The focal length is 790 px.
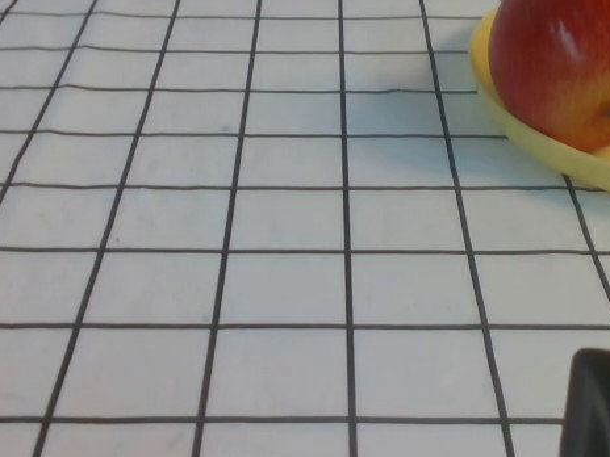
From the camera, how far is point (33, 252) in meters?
0.315

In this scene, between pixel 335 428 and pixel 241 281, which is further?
pixel 241 281

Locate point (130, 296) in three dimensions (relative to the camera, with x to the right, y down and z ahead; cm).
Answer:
(-6.4, 2.5, 29.5)

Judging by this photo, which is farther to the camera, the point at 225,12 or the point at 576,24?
the point at 225,12

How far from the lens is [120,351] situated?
0.275 metres

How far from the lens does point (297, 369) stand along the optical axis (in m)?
0.268

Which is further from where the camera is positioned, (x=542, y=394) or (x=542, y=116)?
(x=542, y=116)

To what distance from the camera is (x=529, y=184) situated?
34.1cm

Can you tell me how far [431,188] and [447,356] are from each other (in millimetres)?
94

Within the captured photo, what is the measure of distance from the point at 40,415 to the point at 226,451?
0.203 feet

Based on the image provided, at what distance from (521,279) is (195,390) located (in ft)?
0.420

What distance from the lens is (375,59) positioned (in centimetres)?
42.4

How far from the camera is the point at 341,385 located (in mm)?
262

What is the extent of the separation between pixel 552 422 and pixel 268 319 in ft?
0.335

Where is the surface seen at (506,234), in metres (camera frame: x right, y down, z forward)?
(0.081, 0.002, 0.317)

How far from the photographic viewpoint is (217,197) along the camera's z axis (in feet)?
1.110

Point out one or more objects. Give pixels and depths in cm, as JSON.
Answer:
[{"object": "apples", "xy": [590, 38], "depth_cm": 30.2}]

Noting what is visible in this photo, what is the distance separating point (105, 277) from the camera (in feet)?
0.994
